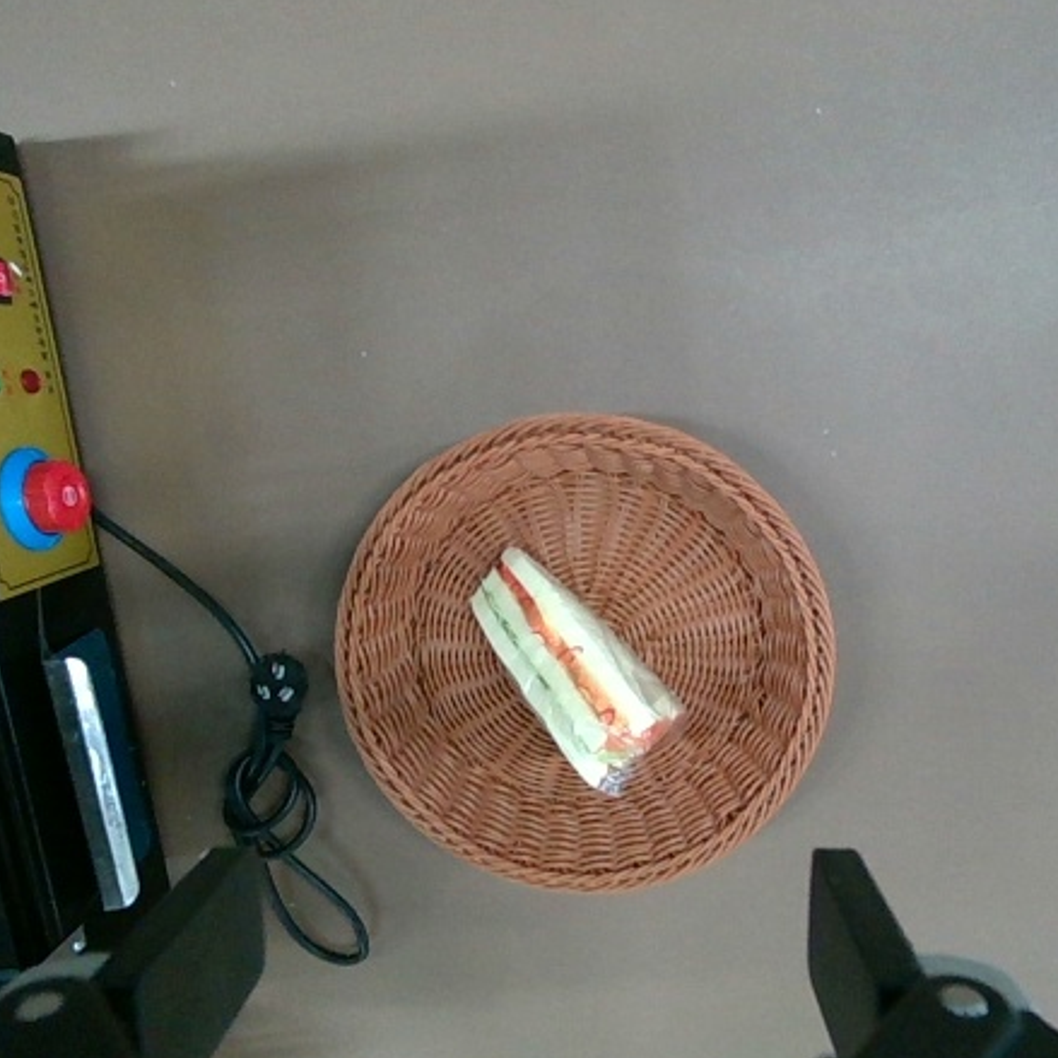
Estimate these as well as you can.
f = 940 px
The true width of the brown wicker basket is 29.0 cm.
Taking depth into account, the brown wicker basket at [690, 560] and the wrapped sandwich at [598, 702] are 12.4 cm apart.
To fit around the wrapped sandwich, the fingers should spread 5.8 cm.
